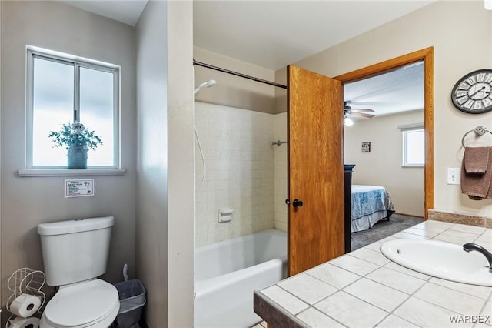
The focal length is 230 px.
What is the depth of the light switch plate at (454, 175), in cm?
159.8
